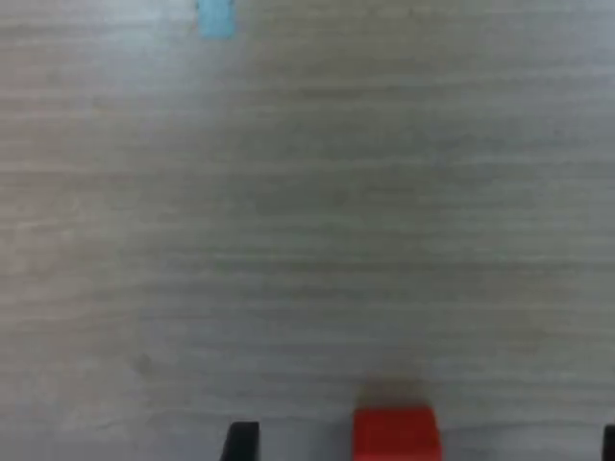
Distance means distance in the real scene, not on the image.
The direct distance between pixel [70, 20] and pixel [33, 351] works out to 4.3 in.
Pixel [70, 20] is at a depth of 7.0 in.
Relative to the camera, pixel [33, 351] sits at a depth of 7.9 in.
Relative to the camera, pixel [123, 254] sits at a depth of 7.5 in.
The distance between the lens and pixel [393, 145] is 6.9 in.
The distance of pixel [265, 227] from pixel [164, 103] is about 1.9 in.
